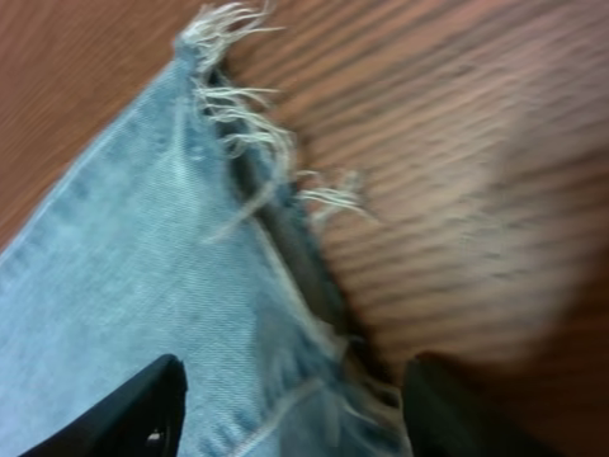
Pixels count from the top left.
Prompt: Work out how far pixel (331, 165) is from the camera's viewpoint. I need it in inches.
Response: 4.2 inches

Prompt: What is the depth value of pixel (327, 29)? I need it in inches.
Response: 4.1 inches

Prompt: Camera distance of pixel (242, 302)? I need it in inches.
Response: 4.9 inches

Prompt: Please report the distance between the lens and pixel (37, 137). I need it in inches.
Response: 7.0 inches

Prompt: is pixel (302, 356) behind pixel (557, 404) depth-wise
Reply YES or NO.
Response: YES

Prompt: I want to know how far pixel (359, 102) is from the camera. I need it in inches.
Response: 4.0 inches

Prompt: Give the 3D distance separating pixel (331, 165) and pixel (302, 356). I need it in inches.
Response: 2.1 inches

